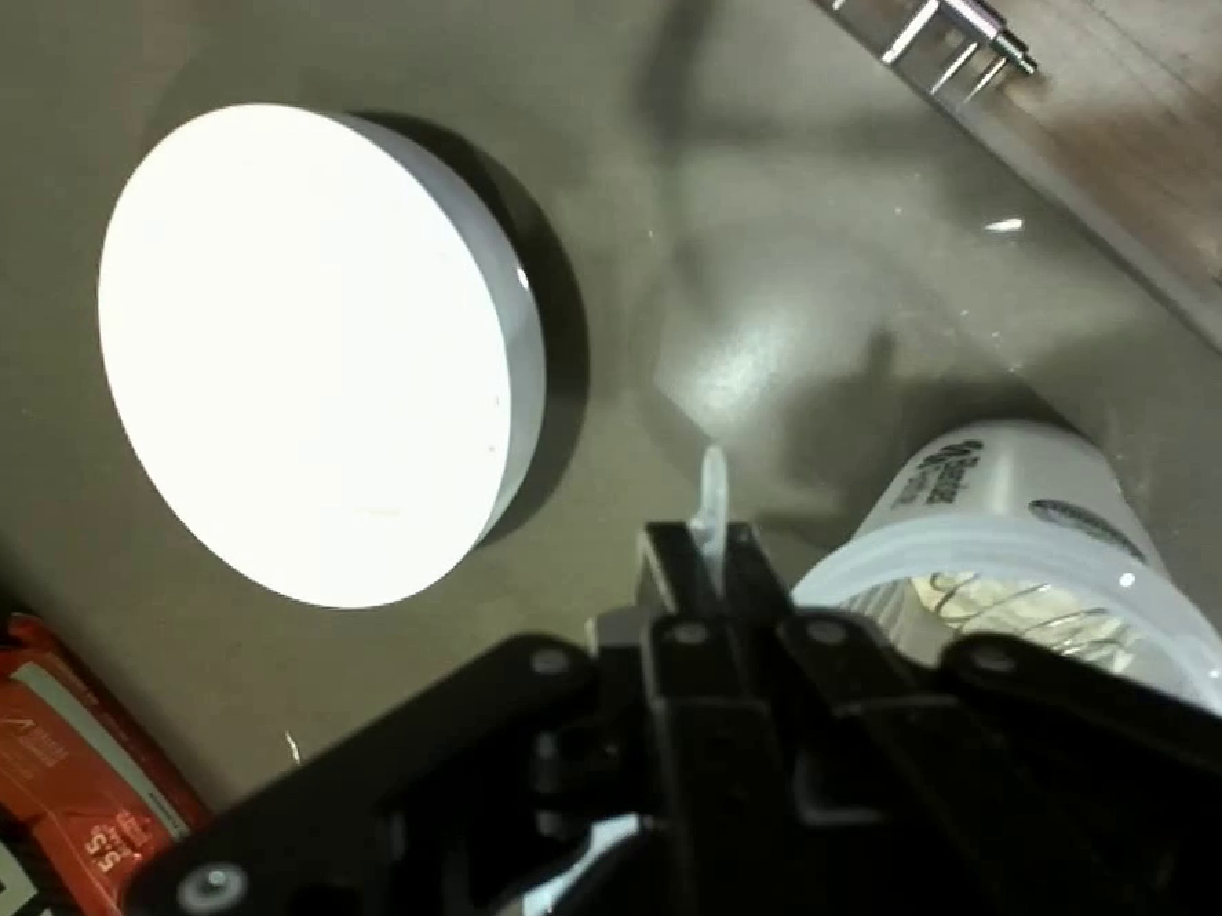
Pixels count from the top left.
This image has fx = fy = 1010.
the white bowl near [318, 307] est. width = 163 mm.
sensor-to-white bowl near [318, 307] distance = 324 mm.
